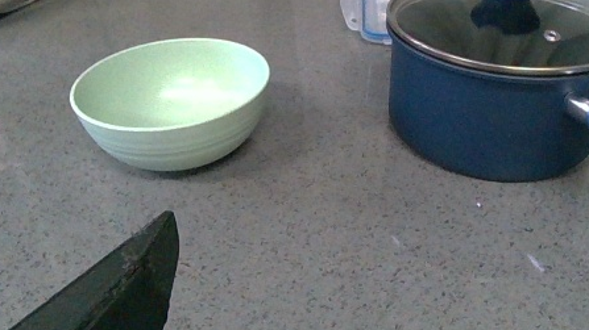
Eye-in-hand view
Imagine someone sliding the green bowl at (170, 103) over to the dark navy pot at (507, 92). Right or left, in the image?
Answer: right
Is the green bowl at (170, 103) narrow enough to fit in a gripper that opens to 0.19 m?
Answer: yes
